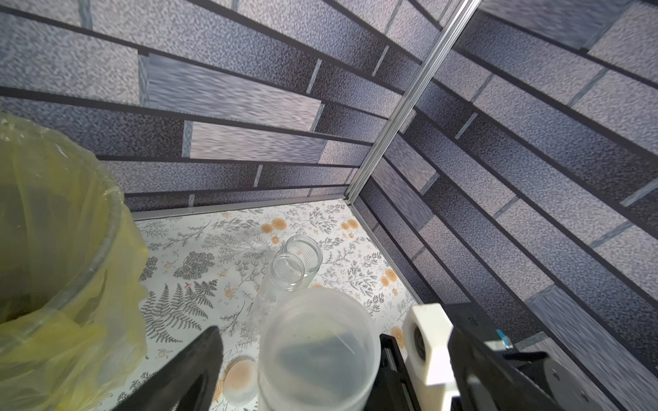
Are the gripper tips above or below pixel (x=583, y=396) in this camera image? above
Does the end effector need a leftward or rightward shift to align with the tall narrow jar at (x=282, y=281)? left
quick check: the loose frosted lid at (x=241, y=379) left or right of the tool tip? left
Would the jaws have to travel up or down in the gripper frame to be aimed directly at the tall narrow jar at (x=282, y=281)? down
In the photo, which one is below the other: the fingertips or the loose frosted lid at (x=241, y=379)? the loose frosted lid at (x=241, y=379)
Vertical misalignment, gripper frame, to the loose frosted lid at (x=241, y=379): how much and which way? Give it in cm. 31.2 centimetres down
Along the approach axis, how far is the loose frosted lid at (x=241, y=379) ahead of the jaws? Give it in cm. 14.8 centimetres
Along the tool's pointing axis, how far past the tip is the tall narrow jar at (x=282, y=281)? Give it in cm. 17.9 centimetres
